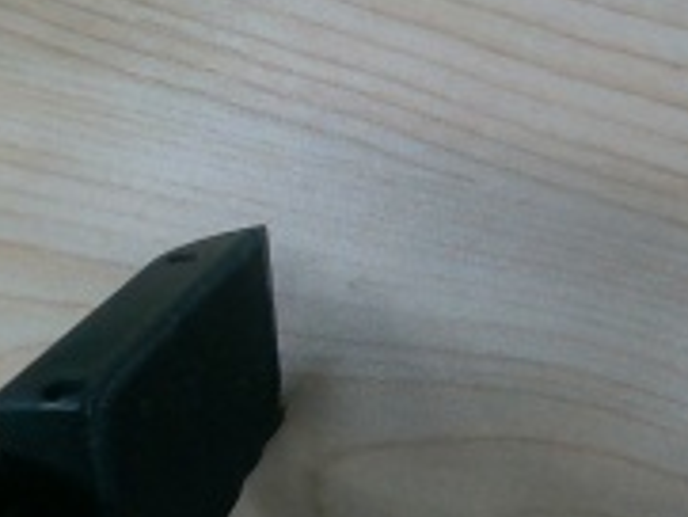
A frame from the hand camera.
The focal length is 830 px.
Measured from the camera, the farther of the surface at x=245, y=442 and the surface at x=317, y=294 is the surface at x=317, y=294.
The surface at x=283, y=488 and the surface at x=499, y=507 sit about 0.026m from each other.
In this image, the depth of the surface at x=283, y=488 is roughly 0.101m.
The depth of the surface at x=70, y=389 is 0.066m.
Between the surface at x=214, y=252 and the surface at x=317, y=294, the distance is 0.027m.
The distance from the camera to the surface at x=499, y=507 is 0.094m.
